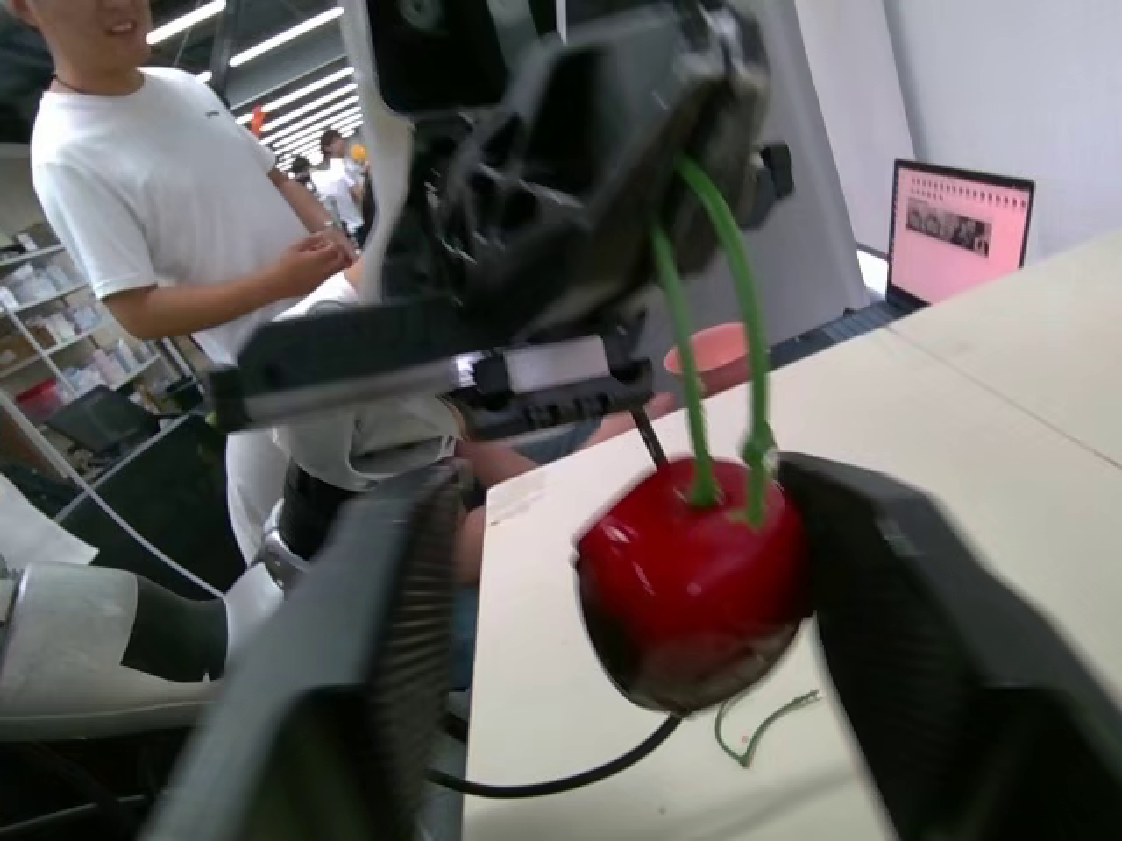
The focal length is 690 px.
Measured from the camera, the stem at pixel (703, 491) is 83 mm away.
The depth at the red cherry at pixel (695, 603) is 78 mm.
The red cherry at pixel (695, 603) has a width of 31 mm.
In the real scene, the stem at pixel (703, 491) and the red cherry at pixel (695, 603) are separated by 13 mm, point to point.
